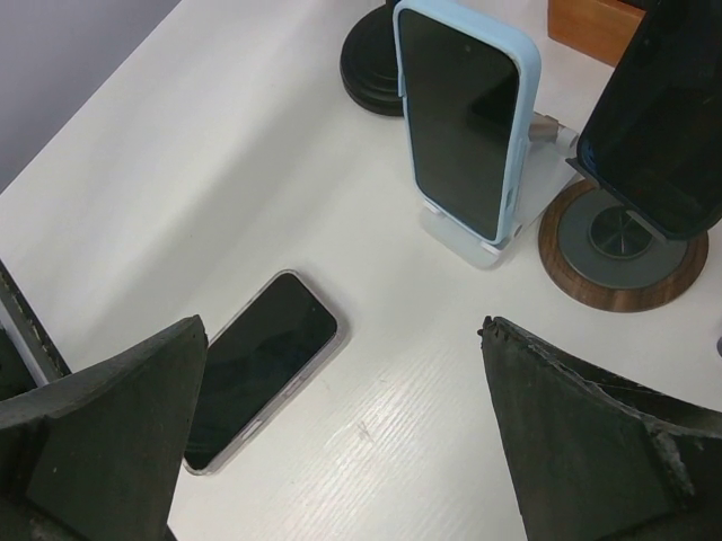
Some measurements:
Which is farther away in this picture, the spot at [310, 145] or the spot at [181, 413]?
the spot at [310, 145]
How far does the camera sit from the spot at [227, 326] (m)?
about 0.368 metres
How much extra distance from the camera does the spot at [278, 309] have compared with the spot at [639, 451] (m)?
about 0.288 metres
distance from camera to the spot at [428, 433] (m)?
about 0.303 metres
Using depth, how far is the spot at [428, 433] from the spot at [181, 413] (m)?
about 0.209 metres
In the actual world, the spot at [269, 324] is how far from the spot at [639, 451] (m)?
about 0.305 metres
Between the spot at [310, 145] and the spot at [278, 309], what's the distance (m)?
about 0.150 metres
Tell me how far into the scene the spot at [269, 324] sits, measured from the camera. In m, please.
about 0.356 metres
